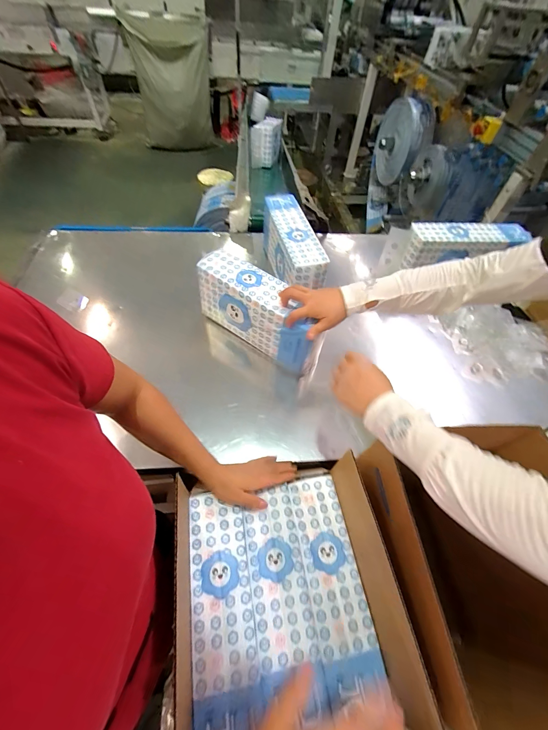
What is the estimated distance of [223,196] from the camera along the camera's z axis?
1.806m

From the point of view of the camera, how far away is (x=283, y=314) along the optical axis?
61.1cm

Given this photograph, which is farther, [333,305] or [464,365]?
[464,365]

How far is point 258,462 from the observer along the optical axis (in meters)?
0.555

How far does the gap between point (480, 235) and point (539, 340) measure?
12.65 inches

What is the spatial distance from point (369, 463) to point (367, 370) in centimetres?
16.0

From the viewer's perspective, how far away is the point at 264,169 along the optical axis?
1.428 meters

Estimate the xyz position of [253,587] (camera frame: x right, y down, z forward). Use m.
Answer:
(-0.032, 0.342, 0.459)

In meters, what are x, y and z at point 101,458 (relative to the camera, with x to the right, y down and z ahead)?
(-0.154, 0.083, 0.266)

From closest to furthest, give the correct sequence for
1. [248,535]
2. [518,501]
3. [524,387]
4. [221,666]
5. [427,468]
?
[518,501]
[427,468]
[221,666]
[248,535]
[524,387]

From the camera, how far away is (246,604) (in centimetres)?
43.7

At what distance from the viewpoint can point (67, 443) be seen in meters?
0.238

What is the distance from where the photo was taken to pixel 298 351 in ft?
2.145

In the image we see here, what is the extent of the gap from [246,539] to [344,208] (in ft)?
8.098

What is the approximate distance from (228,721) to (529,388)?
2.857 ft

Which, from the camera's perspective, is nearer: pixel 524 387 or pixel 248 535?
pixel 248 535

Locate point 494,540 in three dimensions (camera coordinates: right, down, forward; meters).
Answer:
(0.220, 0.175, 0.298)

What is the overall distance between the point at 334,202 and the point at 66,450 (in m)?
2.634

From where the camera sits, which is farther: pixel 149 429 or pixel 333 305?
pixel 333 305

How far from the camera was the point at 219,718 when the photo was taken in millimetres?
375

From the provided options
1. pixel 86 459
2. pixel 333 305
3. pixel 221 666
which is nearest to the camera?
pixel 86 459

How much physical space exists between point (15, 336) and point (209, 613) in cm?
44.3

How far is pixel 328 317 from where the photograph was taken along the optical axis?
58.0cm
